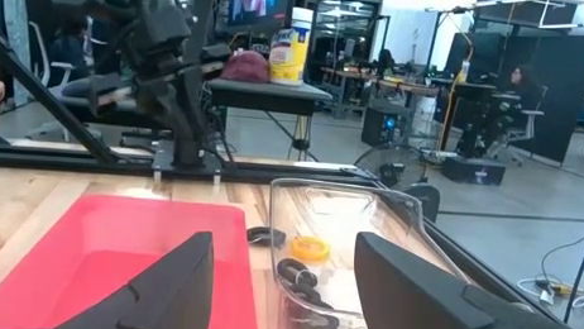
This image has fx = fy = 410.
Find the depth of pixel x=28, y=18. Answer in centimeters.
351.0 centimeters
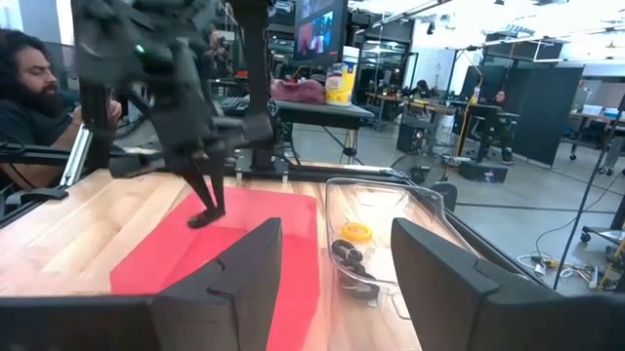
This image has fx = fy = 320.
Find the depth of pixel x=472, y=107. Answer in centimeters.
389.0 centimeters
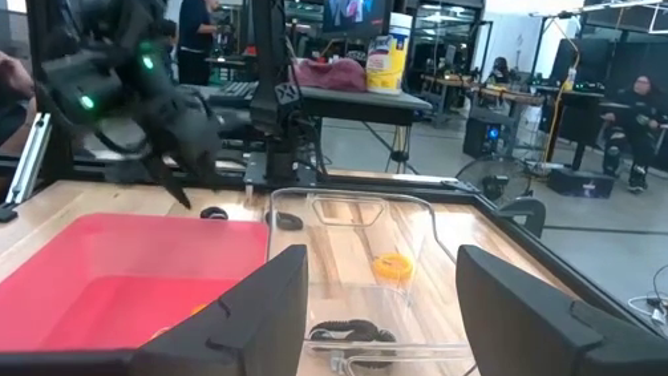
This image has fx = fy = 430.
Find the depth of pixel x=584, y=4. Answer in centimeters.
476.1 centimeters
